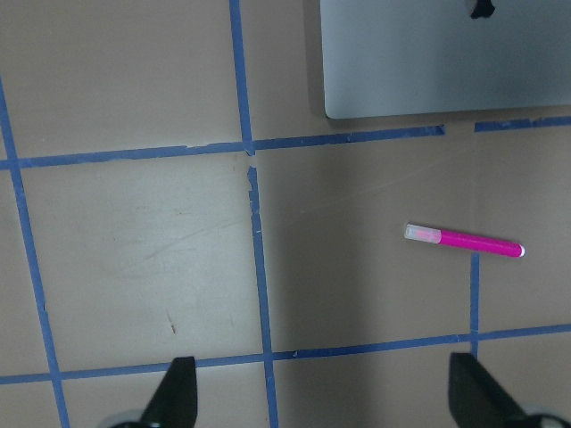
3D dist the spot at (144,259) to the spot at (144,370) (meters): 0.133
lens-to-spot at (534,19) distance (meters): 0.408
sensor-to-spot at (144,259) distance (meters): 0.447
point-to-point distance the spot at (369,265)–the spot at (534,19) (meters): 0.298
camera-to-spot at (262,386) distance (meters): 0.483
